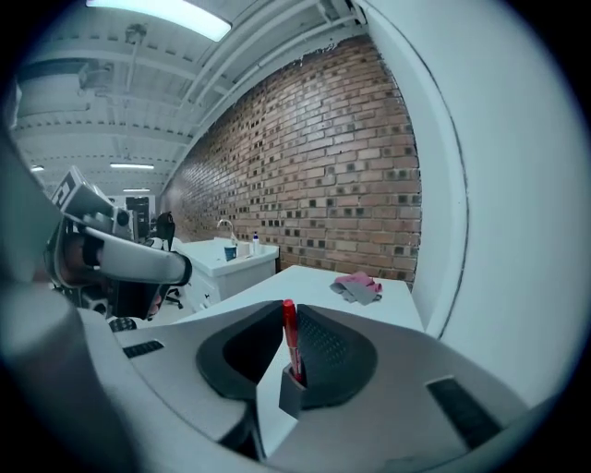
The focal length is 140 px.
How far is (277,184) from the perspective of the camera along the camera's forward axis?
964mm

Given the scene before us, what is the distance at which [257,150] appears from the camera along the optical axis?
3.445 feet

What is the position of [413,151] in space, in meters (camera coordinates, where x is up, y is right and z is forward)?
(0.406, 0.576, 0.489)

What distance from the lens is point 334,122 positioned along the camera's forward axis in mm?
683

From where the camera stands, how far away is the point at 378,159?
59.3cm

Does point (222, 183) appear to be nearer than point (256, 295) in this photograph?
No

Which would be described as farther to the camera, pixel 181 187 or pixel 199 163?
pixel 181 187

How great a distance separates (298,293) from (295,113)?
3.759 feet

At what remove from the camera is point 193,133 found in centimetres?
209.3

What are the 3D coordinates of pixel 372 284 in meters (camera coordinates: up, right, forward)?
(-0.190, 0.303, 0.480)

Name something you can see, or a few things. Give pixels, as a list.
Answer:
- small grey pen holder (291, 394)
- red pen (289, 337)

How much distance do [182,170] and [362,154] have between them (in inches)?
134.42

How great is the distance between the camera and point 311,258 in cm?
86.2

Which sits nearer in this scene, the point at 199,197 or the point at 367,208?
the point at 367,208

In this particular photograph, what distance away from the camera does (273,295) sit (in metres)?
0.491

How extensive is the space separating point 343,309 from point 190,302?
1.486 m

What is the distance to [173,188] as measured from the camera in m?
2.951

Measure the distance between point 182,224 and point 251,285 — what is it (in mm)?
2690
